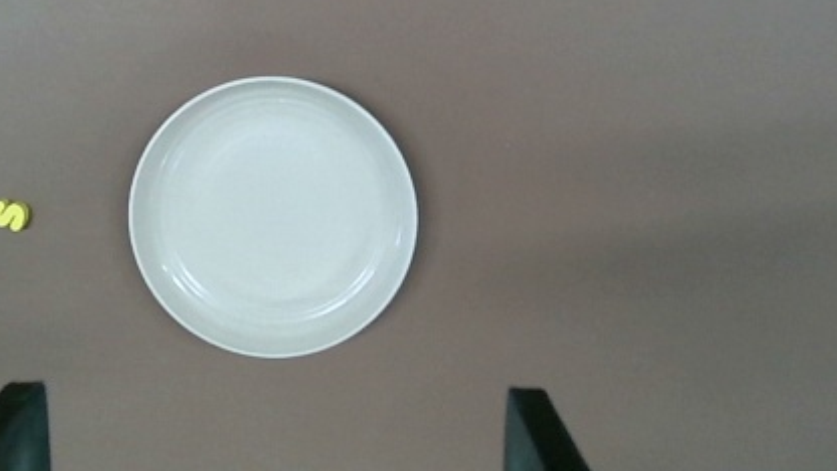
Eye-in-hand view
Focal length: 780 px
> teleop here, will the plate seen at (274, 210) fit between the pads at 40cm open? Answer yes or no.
yes
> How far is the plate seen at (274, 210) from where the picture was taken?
0.555m
